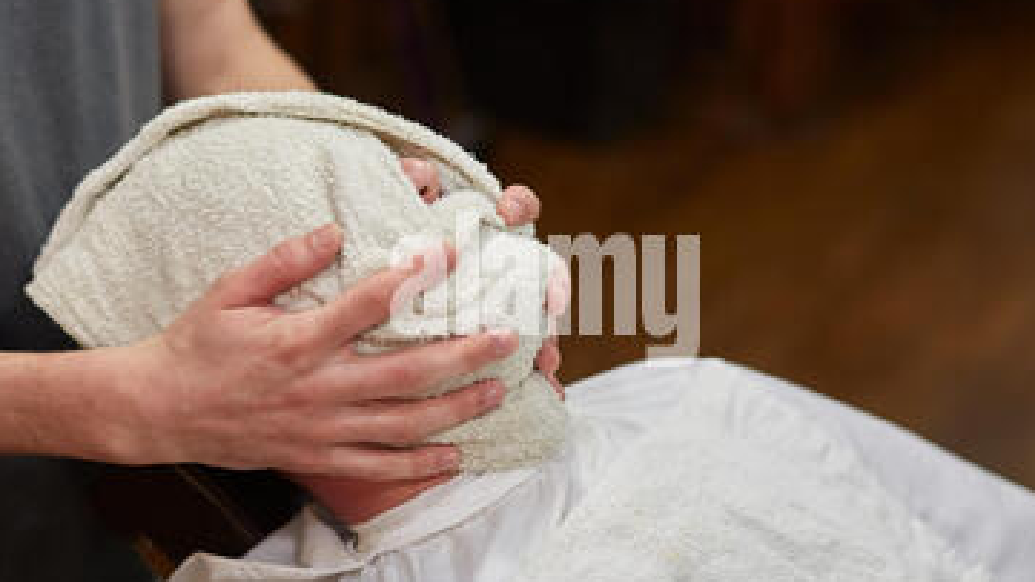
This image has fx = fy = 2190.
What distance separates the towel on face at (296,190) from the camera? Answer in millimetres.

1048

